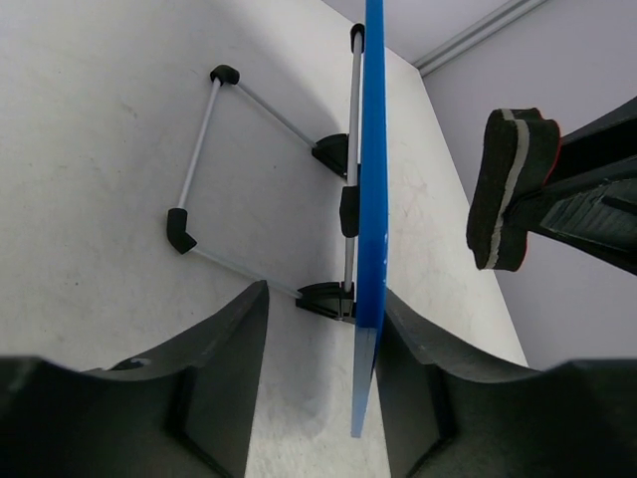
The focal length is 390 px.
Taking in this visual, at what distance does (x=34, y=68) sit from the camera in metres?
0.189

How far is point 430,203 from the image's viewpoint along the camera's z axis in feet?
1.818

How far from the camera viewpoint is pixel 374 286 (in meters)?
0.081

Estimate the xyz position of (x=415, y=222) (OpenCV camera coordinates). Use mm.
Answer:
(118, -29, 491)

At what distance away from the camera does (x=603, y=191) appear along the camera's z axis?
15.5cm

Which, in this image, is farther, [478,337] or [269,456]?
[478,337]

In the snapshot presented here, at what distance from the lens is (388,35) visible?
26.10 inches

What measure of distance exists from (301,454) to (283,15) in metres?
0.405

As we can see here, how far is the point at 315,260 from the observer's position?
0.311 m

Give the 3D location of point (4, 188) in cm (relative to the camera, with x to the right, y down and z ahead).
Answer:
(-13.4, -2.4, 16.3)

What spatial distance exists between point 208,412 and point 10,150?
0.166m

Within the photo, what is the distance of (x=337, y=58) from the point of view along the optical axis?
475 mm

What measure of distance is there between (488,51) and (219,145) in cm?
66.3

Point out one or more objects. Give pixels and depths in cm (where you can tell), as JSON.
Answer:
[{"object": "wire stand", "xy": [199, 169]}, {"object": "tabletop", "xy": [89, 119], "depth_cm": 20.2}]

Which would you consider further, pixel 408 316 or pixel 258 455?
pixel 258 455

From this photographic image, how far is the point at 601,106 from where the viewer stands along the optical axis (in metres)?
0.634

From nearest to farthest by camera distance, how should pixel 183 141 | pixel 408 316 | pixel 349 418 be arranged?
pixel 408 316 < pixel 183 141 < pixel 349 418

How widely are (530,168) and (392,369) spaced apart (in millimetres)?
105
